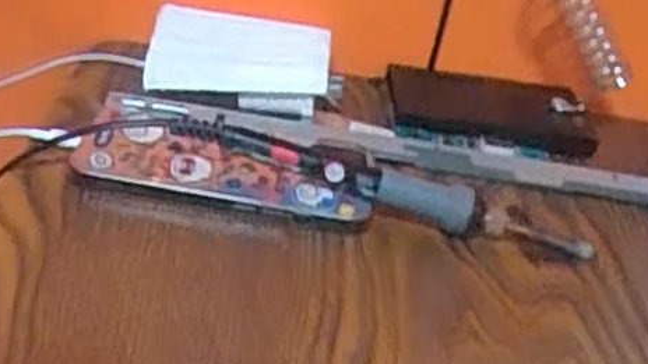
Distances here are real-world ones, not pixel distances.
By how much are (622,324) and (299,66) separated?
0.632 ft

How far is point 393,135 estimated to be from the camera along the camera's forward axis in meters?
0.462

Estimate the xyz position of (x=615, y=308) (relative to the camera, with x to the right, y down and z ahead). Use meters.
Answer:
(0.120, 0.053, 0.391)

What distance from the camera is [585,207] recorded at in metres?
0.450

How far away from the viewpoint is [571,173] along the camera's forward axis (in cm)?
46.2

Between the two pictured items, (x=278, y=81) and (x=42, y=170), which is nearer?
(x=42, y=170)

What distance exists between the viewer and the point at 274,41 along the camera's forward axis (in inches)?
18.93

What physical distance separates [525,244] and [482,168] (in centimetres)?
6.0

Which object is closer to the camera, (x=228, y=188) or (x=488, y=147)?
(x=228, y=188)

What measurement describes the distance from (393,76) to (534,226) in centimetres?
13.0

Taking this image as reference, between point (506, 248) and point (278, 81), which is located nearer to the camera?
point (506, 248)

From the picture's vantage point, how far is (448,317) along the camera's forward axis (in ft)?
1.187

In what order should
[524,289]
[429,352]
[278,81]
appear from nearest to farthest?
[429,352]
[524,289]
[278,81]

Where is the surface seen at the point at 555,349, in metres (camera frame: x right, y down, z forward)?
(0.089, 0.065, 0.363)

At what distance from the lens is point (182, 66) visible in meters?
0.475

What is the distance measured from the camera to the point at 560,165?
1.531 ft

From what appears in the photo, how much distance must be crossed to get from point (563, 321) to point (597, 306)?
0.067ft

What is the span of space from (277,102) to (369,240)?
0.101m

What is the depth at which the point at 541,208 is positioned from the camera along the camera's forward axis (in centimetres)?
43.9

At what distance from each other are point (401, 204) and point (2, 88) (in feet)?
0.743

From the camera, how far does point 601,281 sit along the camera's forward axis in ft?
1.322

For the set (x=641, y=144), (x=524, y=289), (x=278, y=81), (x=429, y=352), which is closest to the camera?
(x=429, y=352)

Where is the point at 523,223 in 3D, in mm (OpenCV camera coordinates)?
(88, 19, 417)
